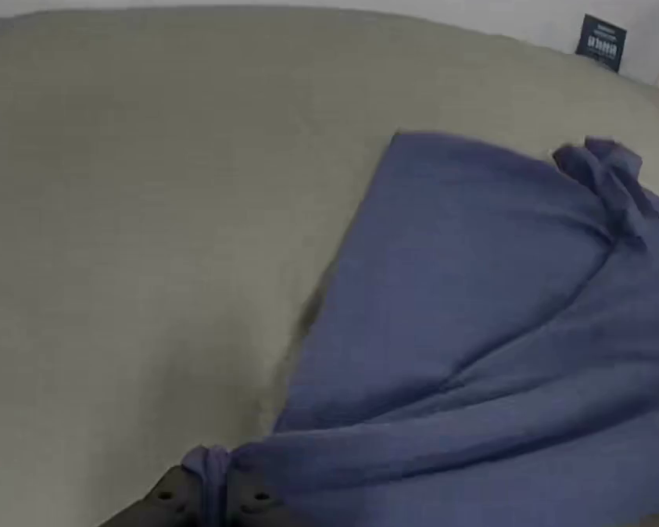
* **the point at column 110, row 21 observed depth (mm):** 696
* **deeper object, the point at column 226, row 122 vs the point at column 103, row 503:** point at column 226, row 122
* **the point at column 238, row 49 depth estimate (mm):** 584
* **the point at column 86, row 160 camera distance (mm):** 340
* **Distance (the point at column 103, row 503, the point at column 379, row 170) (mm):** 318
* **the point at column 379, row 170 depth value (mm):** 375
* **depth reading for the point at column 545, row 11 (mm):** 988
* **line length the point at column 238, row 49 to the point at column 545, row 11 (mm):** 893
